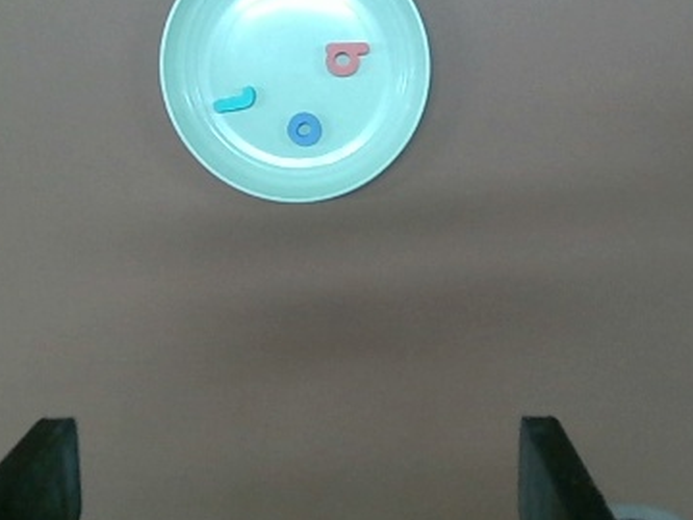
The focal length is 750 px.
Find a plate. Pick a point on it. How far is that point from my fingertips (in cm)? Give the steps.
Where the fingertips would meet: at (301, 433), depth ~ 16.4 cm
Plate: at (293, 56), depth ~ 56.3 cm
Forward = object depth - fingertip depth = 56.3 - 16.4 = 39.9 cm
Right of the fingertips ~ -3.1 cm
Down from the fingertips ~ -13.3 cm
Straight-line distance = sqrt(forward**2 + right**2 + down**2) = sqrt(39.9**2 + (-3.1)**2 + (-13.3)**2) = 42.2 cm
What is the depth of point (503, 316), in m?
0.594
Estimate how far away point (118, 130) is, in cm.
57.7
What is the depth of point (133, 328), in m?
0.600
